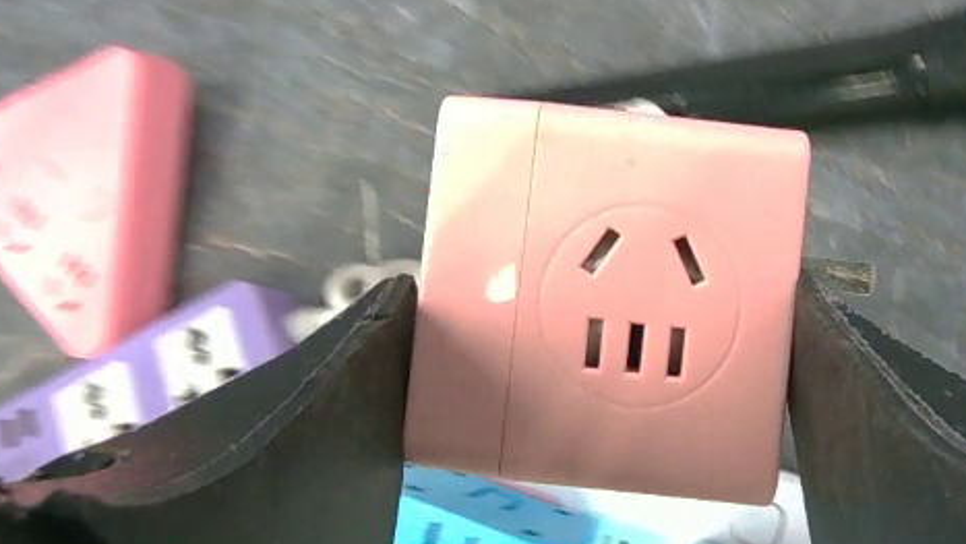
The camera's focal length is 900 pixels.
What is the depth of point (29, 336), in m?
0.41
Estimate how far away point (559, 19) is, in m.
0.41
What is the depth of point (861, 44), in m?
0.34
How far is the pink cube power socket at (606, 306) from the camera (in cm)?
13.5
